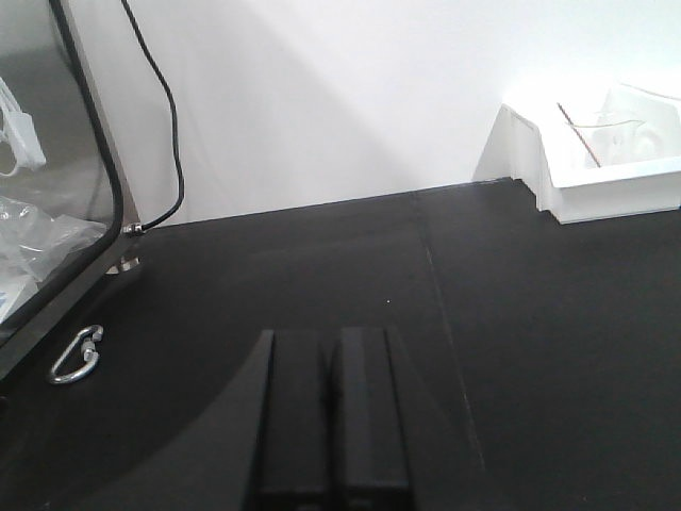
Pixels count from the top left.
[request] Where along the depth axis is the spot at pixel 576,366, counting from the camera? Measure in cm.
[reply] Depth: 38.2 cm.
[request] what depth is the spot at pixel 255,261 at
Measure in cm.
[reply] Roughly 67.0 cm from the viewpoint.
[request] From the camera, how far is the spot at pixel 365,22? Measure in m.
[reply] That's 0.738 m.
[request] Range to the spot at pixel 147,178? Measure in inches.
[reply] Somewhere near 33.2 in.
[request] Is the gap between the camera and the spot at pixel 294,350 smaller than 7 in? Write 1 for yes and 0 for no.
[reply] 1
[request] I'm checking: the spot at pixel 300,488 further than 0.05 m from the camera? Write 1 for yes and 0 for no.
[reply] 1
